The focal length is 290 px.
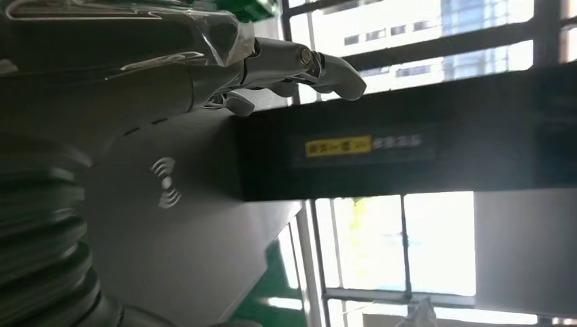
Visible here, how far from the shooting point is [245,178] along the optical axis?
53.2 centimetres
